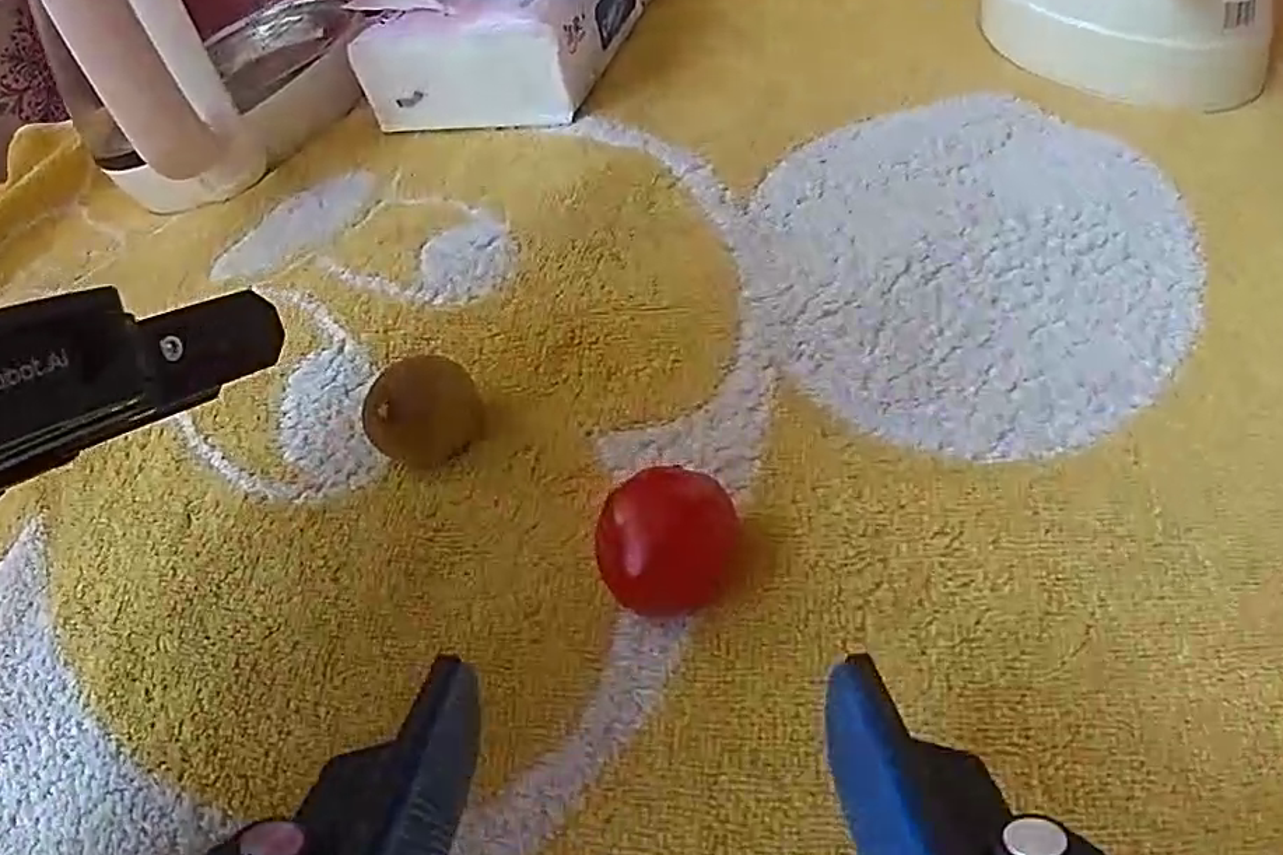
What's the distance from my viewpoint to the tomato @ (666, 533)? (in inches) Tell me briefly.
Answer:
The distance from the camera to the tomato @ (666, 533) is 6.2 in.
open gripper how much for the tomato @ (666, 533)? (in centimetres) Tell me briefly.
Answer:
The span of the tomato @ (666, 533) from edge to edge is 2.6 cm.
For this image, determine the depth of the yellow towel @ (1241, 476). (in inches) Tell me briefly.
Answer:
The distance between the lens and the yellow towel @ (1241, 476) is 6.2 in.
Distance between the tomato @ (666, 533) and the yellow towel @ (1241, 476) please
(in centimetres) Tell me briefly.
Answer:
Taking depth into account, the tomato @ (666, 533) and the yellow towel @ (1241, 476) are 12.9 cm apart.
